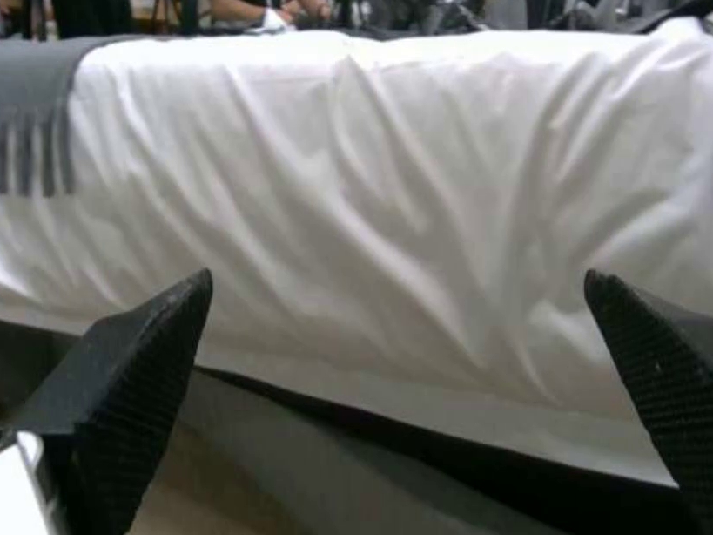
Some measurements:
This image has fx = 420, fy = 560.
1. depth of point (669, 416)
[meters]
0.090 m
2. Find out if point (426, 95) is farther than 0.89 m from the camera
no
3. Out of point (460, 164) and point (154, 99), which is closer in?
point (460, 164)
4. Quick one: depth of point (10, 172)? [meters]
0.619 m
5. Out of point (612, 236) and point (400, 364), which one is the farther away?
point (400, 364)
